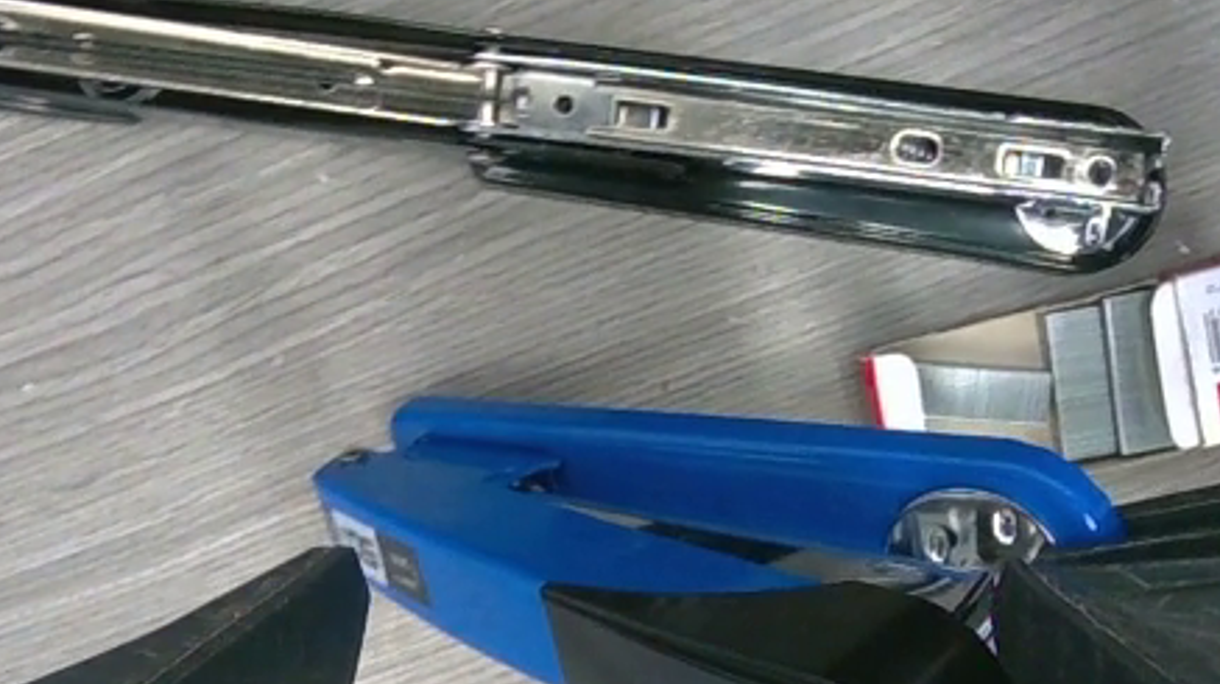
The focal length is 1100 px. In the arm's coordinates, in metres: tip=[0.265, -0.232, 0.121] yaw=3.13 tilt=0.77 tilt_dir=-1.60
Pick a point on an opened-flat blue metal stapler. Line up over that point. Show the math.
Opened-flat blue metal stapler: at (752, 598)
Going straight down, the gripper lands at: (670, 575)
Gap right in the image ≈ 0.010 m
Gap up in the image ≈ -0.002 m
Image right, in the arm's axes = (cos(yaw), sin(yaw)) = (cos(3.13), sin(3.13)) = (-1.000, 0.012)
Image up, in the arm's axes = (-sin(yaw), cos(yaw)) = (-0.012, -1.000)
Move = gap right * image right + gap up * image up = 0.010 * (-1.000, 0.012) + (-0.002) * (-0.012, -1.000) = (-0.010, 0.002) m
New position = tip + move = (0.265, -0.232) + (-0.010, 0.002) = (0.255, -0.230) m
Length of the move = sqrt((-0.010)^2 + 0.002^2) = 0.010 m
Lined up before the move (within 0.02 m)? 0.010 < 0.02, so yes
